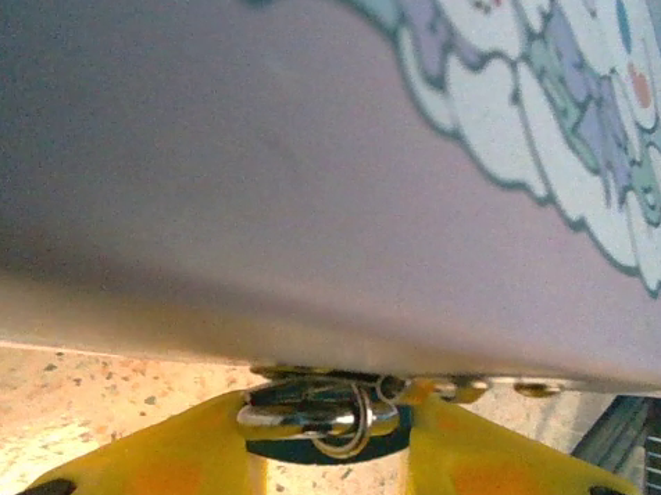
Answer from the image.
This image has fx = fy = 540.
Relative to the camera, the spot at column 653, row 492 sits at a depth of 618mm.
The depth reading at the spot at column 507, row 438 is 74mm.
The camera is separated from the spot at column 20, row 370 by 108mm.
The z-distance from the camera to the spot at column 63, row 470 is 66mm.
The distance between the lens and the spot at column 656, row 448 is 607mm.
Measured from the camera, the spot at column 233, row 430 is 77mm away.
